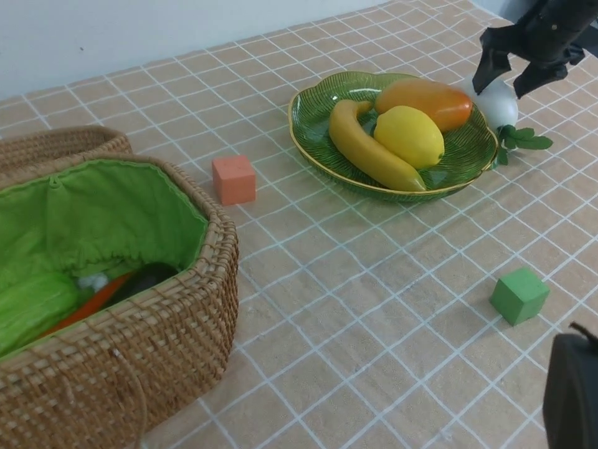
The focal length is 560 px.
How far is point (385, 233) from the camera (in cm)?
61.5
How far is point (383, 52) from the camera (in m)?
0.944
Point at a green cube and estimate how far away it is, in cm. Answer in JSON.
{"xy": [521, 292], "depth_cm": 53.2}
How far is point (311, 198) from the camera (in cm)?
64.0
